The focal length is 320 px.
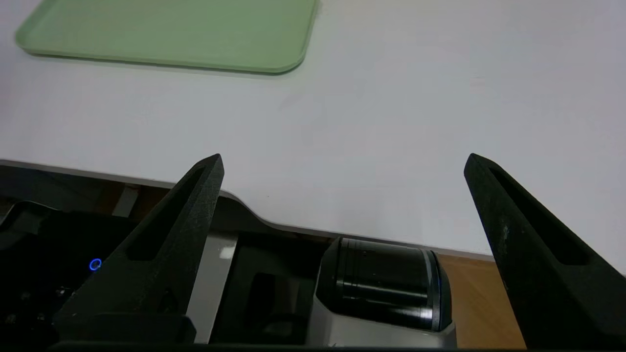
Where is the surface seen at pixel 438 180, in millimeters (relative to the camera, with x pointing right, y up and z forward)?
(112, -2, 288)

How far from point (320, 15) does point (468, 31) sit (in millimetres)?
181

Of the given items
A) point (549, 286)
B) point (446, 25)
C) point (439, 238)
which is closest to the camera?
point (549, 286)

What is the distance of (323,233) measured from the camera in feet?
0.909

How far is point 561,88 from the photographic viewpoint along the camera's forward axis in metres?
0.330

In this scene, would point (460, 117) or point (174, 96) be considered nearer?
point (460, 117)

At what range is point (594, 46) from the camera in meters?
0.354

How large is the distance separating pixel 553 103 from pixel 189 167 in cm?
37.3

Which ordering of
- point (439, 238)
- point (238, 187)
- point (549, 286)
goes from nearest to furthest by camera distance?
1. point (549, 286)
2. point (439, 238)
3. point (238, 187)

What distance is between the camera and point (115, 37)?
0.396 m

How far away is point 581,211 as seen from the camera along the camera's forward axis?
26.9 centimetres

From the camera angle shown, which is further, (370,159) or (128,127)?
(128,127)

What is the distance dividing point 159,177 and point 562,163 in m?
0.379

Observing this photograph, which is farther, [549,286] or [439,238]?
[439,238]

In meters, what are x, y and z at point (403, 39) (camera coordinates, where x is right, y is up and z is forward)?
(0.104, 0.164, 0.374)

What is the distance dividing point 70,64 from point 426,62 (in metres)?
0.423

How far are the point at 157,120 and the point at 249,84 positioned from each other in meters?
0.105

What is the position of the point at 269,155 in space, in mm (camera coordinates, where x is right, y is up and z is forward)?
(-45, 22, 309)

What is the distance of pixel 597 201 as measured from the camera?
272 mm

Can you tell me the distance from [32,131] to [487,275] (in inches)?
18.80

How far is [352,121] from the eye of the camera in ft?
1.059

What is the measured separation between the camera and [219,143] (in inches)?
12.55

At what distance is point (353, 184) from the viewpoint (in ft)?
0.954
